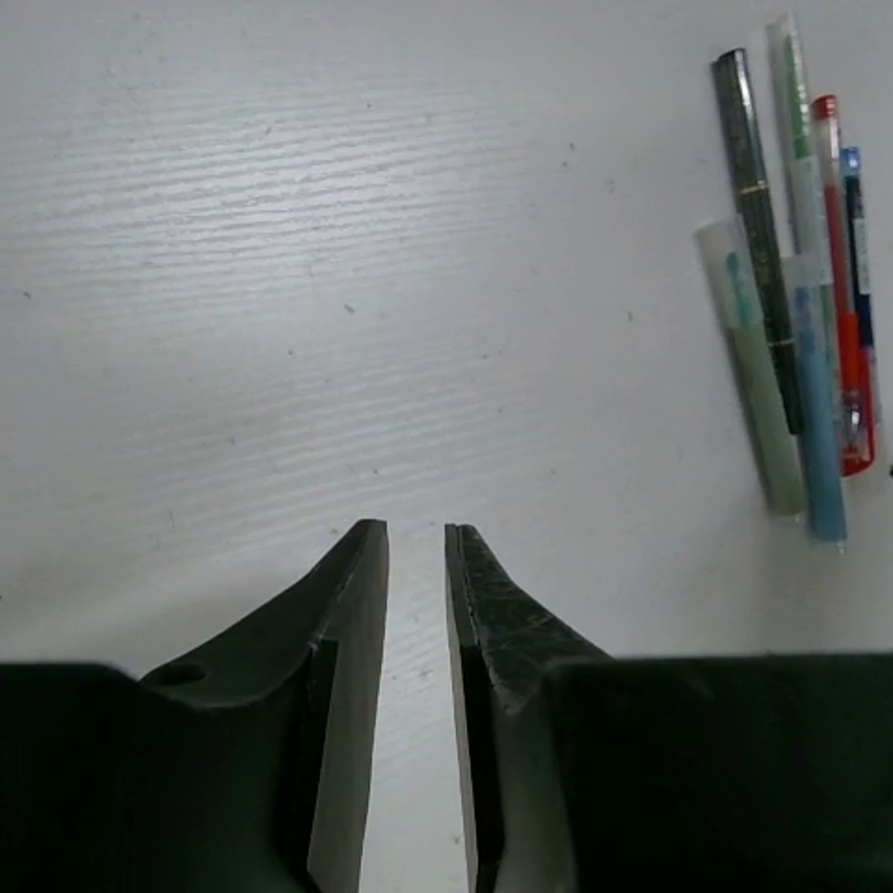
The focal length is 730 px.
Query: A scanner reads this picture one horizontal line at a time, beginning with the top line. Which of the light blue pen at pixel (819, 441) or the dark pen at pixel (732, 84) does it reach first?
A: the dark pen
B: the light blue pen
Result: A: the dark pen
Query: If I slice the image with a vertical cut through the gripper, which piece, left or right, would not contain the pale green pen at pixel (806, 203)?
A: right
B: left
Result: B: left
